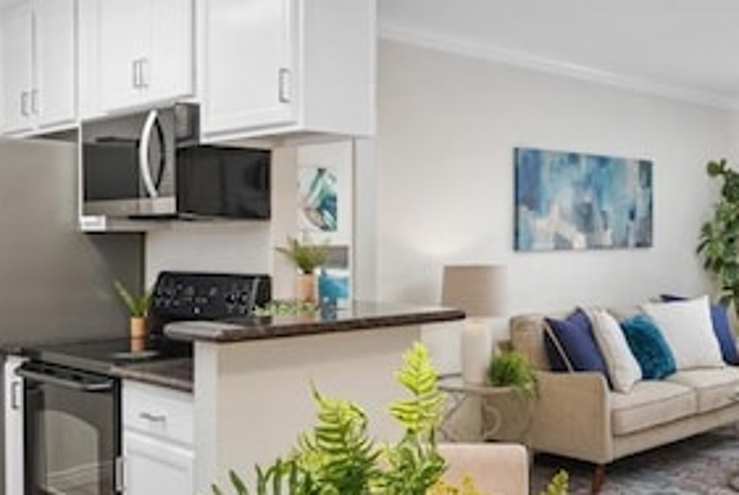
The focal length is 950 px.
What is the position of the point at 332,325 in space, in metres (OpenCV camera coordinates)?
(-0.11, 0.24, 2.92)

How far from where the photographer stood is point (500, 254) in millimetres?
5643

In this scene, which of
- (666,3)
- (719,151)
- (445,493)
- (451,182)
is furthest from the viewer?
(719,151)

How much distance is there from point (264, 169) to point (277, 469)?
2.68m

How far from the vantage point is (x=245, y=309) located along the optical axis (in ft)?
12.1

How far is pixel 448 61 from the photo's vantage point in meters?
5.40

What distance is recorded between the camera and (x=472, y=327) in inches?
200

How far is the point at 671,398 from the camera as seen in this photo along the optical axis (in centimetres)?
516

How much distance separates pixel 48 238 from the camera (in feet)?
13.4

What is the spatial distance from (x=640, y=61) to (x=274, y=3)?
3.54 meters

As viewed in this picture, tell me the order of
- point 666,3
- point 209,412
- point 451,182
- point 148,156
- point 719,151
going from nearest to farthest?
point 209,412
point 148,156
point 666,3
point 451,182
point 719,151

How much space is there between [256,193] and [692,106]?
4637 mm

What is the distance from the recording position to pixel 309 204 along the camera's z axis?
457 cm

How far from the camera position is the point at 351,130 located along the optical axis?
3.15 meters

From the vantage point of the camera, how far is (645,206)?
263 inches

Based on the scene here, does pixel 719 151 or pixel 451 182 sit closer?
pixel 451 182

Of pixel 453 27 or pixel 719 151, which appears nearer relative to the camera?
pixel 453 27

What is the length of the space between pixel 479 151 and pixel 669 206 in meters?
2.13

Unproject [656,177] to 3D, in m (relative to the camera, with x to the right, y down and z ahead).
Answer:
(2.09, -0.51, 6.80)

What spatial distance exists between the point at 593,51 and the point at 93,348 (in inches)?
135

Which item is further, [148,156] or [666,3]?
[666,3]

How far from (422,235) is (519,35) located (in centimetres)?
123

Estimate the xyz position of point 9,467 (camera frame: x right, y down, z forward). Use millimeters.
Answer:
(-1416, 879, 3858)
